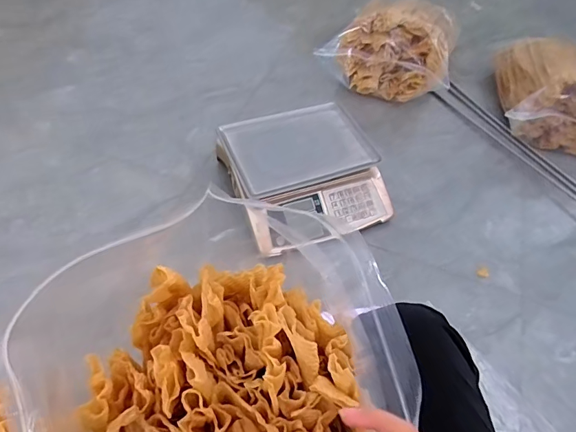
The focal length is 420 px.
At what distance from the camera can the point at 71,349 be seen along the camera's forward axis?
854 mm

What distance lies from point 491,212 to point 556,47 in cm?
65.8

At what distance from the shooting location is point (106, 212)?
951mm

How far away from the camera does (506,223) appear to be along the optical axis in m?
1.068

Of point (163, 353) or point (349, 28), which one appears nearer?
point (163, 353)

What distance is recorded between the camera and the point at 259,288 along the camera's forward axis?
456mm

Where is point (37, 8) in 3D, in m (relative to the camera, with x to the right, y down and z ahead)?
(-0.874, -0.724, 1.477)

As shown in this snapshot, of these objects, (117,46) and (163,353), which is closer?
(163,353)

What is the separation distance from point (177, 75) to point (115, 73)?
17.7 cm

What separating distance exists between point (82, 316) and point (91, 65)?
0.784 metres

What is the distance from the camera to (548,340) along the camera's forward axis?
2.786ft

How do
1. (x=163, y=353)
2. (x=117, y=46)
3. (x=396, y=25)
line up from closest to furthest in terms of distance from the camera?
(x=163, y=353) → (x=396, y=25) → (x=117, y=46)

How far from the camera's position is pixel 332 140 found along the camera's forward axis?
1.001 m

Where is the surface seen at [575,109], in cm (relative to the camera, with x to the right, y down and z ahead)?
(79.1, -29.2, 116.6)

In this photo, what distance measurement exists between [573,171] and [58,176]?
1.379 metres

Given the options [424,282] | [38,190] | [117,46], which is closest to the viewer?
[424,282]

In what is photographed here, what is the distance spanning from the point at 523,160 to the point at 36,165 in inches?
49.82

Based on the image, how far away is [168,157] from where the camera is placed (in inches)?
41.47

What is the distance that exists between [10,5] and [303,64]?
105.0cm

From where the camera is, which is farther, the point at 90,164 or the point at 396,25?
the point at 396,25

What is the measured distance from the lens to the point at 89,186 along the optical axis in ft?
3.239

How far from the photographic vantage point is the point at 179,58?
4.270 feet

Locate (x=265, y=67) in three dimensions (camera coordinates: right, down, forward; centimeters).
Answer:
(-7.0, -45.8, 130.1)
